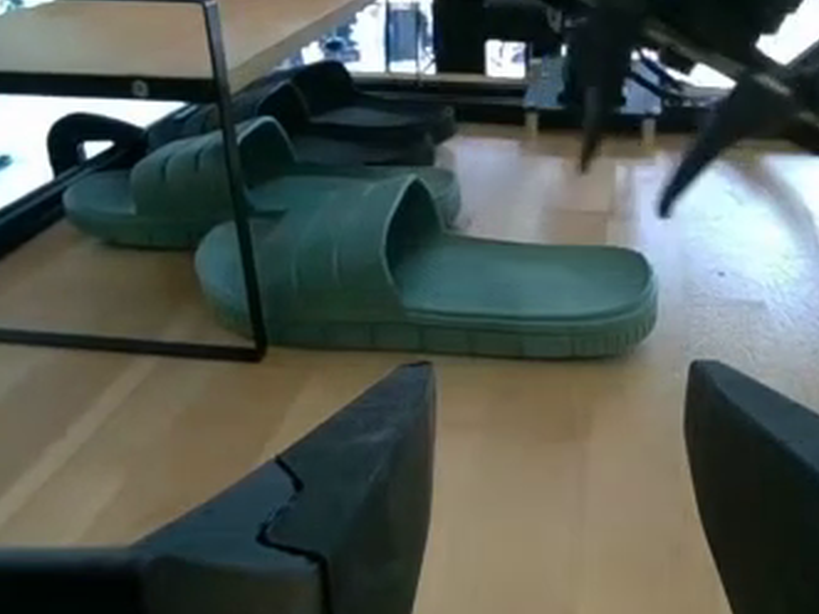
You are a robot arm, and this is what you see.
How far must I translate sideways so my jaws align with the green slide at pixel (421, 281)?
Left by 4.8 centimetres.

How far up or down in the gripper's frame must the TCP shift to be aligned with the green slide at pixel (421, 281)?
Down by 9.9 centimetres.

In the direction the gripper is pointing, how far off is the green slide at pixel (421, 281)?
Approximately 30.2 centimetres.

